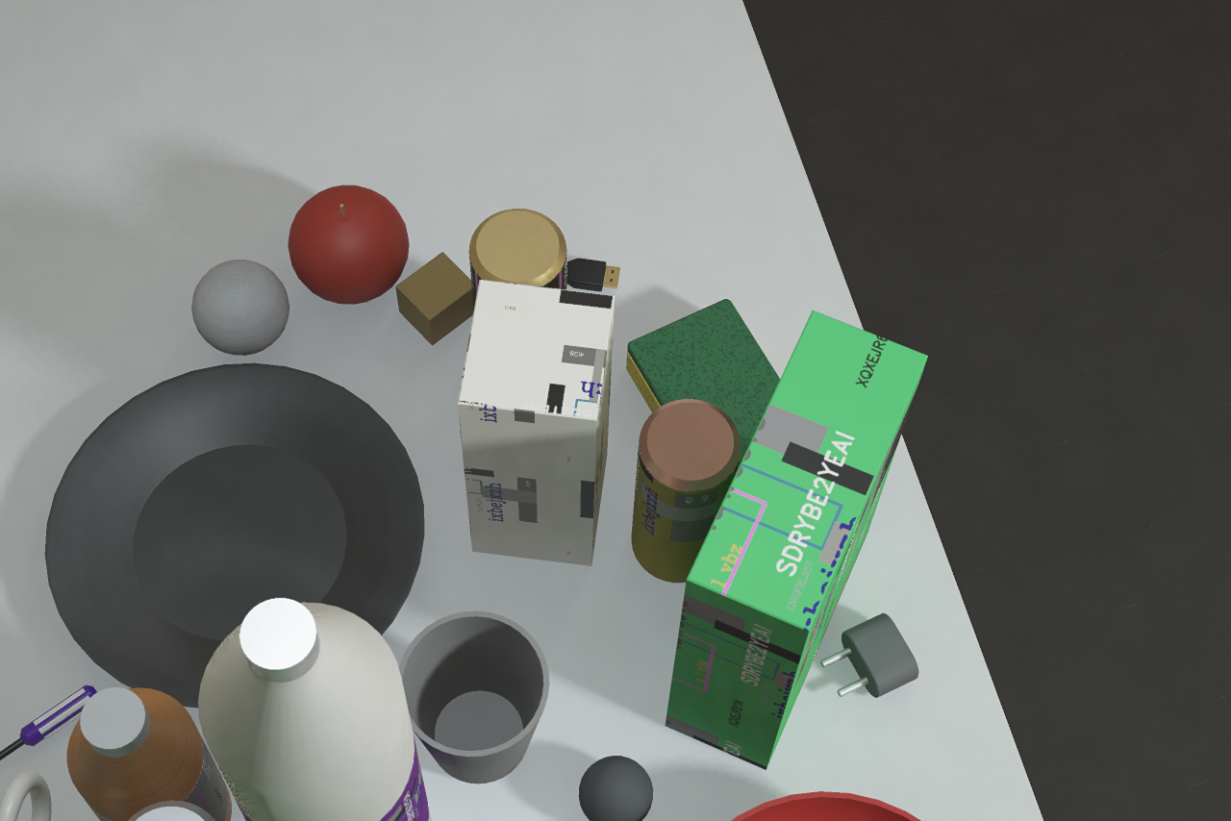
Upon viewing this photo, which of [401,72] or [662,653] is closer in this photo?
[662,653]

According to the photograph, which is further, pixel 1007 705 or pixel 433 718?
pixel 1007 705

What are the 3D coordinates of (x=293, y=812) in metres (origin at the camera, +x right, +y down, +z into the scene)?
(-0.140, 0.175, 0.877)

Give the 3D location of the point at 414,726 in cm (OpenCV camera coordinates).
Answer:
(-10.2, 15.9, 102.0)

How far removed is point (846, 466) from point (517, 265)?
0.237m

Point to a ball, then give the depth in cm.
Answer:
(240,307), 116.6 cm

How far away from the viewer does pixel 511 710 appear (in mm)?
1112

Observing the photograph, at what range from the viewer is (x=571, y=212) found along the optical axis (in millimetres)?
1263

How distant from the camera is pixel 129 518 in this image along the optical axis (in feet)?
3.793

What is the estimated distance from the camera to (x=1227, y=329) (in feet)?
6.625

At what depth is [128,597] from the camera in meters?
1.133

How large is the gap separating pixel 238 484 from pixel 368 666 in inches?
13.34

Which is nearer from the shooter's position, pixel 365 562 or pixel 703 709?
pixel 703 709

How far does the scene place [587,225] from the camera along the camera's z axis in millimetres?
1259

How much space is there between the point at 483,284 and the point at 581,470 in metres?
0.109

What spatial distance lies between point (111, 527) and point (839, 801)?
0.437m

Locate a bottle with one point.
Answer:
(142, 756)

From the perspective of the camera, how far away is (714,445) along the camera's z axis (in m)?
1.043

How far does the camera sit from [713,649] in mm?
982
